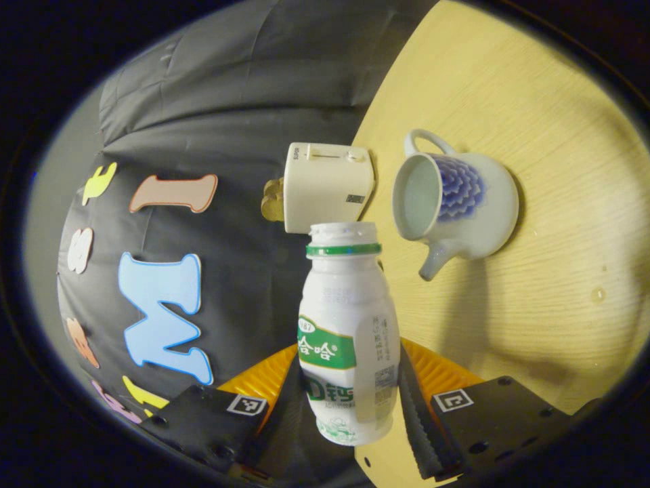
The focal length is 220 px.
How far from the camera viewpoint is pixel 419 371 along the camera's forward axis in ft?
0.278

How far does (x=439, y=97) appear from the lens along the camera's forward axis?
0.183m

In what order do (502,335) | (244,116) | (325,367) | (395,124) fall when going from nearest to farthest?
1. (325,367)
2. (502,335)
3. (395,124)
4. (244,116)

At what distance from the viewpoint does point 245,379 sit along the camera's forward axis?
8.3cm

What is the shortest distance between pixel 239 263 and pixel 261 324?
0.572 ft

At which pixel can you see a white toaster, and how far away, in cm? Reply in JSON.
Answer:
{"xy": [326, 186], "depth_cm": 37.9}

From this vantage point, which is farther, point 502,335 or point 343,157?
point 343,157

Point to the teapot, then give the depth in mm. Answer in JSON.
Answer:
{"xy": [459, 203], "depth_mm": 112}

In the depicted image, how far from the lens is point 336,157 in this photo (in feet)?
1.250

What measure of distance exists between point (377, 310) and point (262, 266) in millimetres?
468

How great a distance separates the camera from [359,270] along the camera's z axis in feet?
0.323

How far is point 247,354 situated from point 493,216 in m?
0.550

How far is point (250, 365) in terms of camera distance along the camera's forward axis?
1.412ft

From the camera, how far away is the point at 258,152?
63.9 centimetres

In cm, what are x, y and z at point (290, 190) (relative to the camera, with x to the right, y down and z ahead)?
(-6.3, -10.9, 38.0)

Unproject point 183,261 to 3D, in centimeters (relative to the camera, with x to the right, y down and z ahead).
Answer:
(-36.9, 5.0, 47.9)

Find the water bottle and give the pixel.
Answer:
(348, 332)

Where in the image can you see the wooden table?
[559, 224]

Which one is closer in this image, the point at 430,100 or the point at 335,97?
the point at 430,100

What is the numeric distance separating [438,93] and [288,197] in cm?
32.1

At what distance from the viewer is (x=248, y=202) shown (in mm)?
578

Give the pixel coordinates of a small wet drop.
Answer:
(598, 294)
